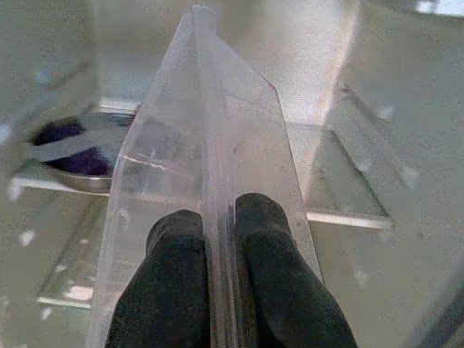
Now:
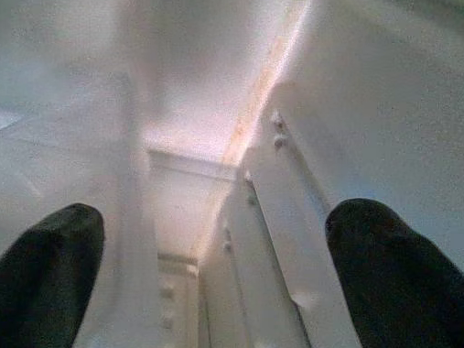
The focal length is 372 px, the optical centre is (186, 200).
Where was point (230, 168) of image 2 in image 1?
[317, 126]
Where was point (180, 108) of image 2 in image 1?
[283, 95]
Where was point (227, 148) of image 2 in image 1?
[314, 113]
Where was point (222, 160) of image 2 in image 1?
[312, 121]
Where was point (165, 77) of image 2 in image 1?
[274, 79]
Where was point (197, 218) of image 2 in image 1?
[297, 164]
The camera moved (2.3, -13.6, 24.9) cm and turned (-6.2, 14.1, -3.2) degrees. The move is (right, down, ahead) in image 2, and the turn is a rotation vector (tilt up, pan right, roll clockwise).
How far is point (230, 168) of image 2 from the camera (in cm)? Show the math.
In image 1: (317, 126)
Lens distortion: small
With the camera's turn undone = (317, 126) rotated by (6.2, -14.1, 3.2) degrees = (227, 93)
Shift in y = 93 - 168 = -75 px
Pixels from centre = 93 - 200 = -107 px
Depth = (focal length * move down - pixels from centre * move ahead) / shift = (372 * (-13.6) - (-107) * 24.9) / (-75) = (-5059.2 - (-2664.3)) / (-75) = -2394.9 / (-75) = 31.9 cm
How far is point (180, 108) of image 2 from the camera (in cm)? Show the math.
In image 1: (283, 95)
Lens distortion: small
With the camera's turn undone = (283, 95) rotated by (6.2, -14.1, 3.2) degrees = (198, 58)
Shift in y = 58 - 108 = -50 px
Pixels from centre = 58 - 200 = -142 px
Depth = (focal length * move down - pixels from centre * move ahead) / shift = (372 * (-13.6) - (-142) * 24.9) / (-50) = (-5059.2 - (-3535.8)) / (-50) = -1523.4 / (-50) = 30.5 cm
